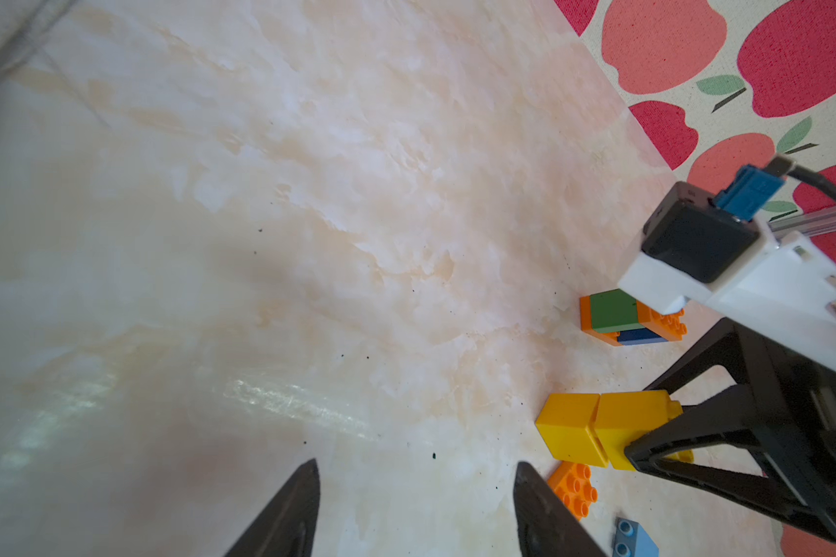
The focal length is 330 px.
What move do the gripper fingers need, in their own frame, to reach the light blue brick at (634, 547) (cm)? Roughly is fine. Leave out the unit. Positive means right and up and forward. [+17, -20, +8]
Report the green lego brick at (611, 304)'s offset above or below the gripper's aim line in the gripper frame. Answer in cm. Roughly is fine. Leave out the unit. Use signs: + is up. -5
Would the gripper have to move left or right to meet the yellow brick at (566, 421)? right
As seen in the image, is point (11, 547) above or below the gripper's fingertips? below
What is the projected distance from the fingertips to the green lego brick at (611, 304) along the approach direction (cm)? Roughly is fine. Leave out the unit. 19
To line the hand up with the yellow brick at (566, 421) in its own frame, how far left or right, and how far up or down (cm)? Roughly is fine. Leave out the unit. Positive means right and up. [+10, -9]
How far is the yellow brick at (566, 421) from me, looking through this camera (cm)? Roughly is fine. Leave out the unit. 22
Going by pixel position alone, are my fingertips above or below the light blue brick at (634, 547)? above
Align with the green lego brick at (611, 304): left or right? right
